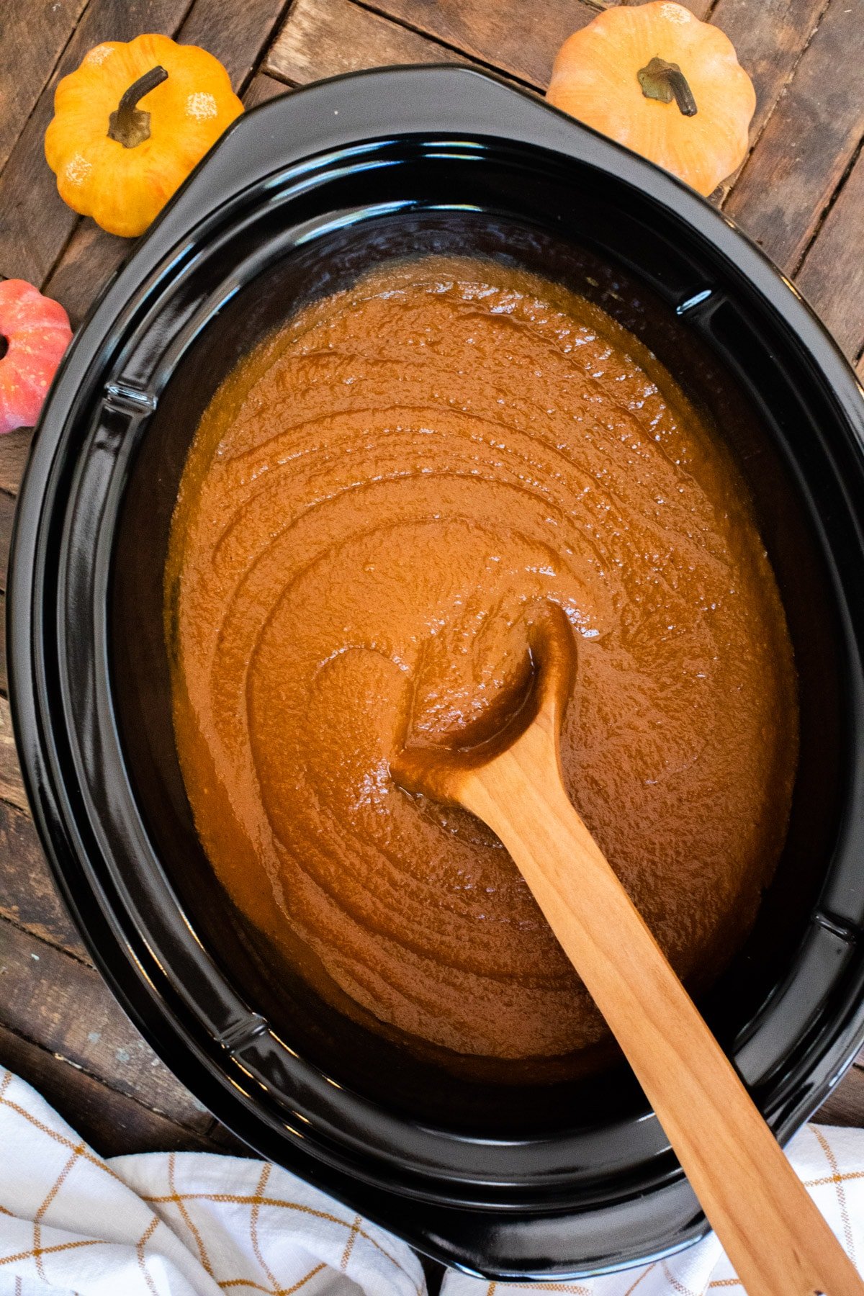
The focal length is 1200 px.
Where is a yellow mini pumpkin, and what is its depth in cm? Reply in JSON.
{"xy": [136, 129], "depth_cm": 42.6}
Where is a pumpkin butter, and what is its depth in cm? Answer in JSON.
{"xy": [432, 615], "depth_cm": 38.2}
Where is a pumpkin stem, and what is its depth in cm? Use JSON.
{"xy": [134, 116], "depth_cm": 42.3}
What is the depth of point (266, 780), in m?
0.387
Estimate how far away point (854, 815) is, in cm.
36.3
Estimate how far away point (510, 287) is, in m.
0.399
